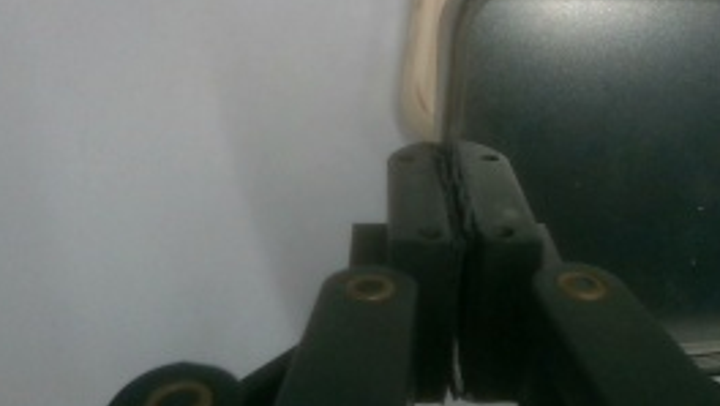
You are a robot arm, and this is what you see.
The camera is separated from point (238, 339) by 15.5cm.
The range from the camera to point (175, 347) is 15.2cm.
Comparing how far point (246, 1) and point (595, 134) are from the camera, the nearer is point (595, 134).
The estimated distance from point (246, 1) to point (175, 347) is 10.3cm.
In this image, the depth of point (598, 200) is roughly 10.4cm.
Along the camera's viewing axis, point (325, 380) is 5.9cm out.
From the lens, point (219, 290) is about 15.7cm away.
Point (238, 339) and point (595, 134) are 10.1cm apart.
